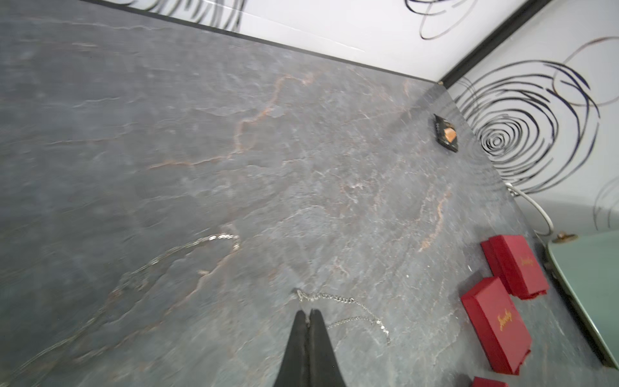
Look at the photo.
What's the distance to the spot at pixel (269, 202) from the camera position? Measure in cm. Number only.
21.7
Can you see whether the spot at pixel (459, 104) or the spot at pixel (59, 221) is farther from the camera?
spot at pixel (459, 104)
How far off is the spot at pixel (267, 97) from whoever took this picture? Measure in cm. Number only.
27.2
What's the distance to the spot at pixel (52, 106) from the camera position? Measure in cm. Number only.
16.4
